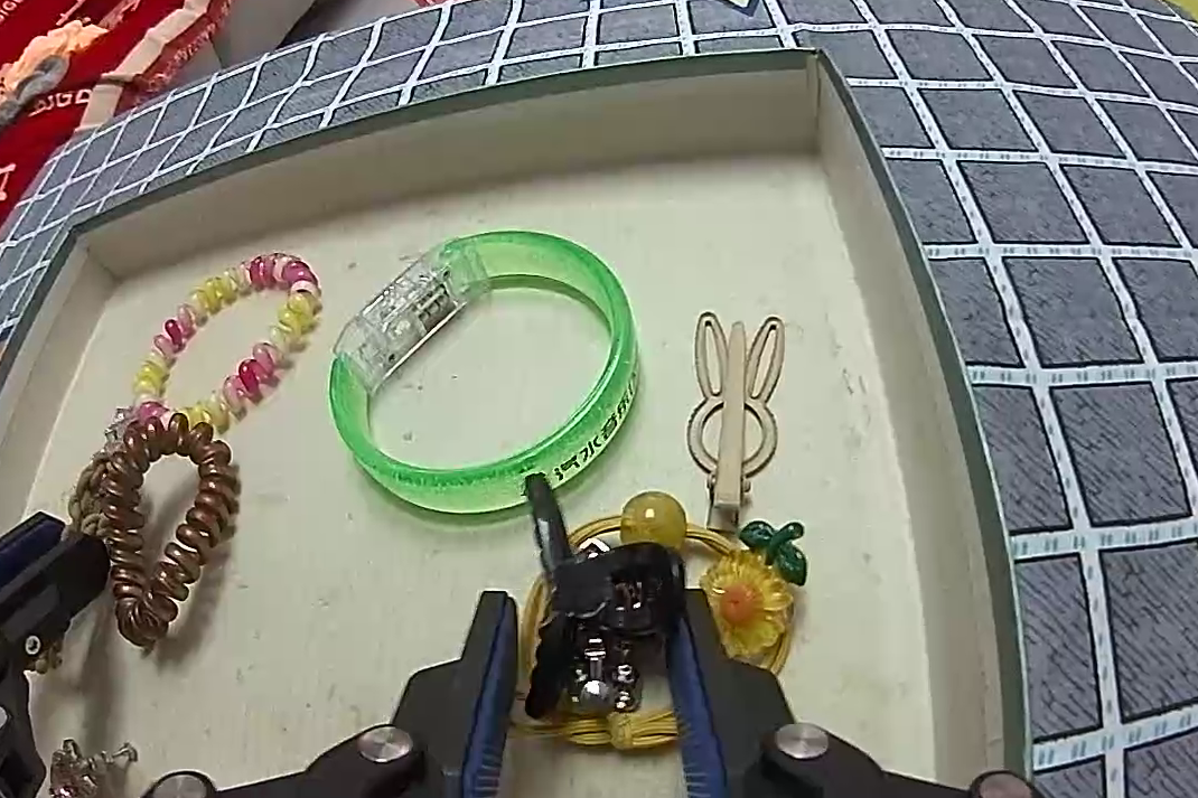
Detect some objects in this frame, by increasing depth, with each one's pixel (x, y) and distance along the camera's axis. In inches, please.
- small metal hair clip: [737, 378], 6.0 in
- green plastic bracelet: [457, 273], 6.8 in
- colorful beaded bracelet: [262, 368], 7.1 in

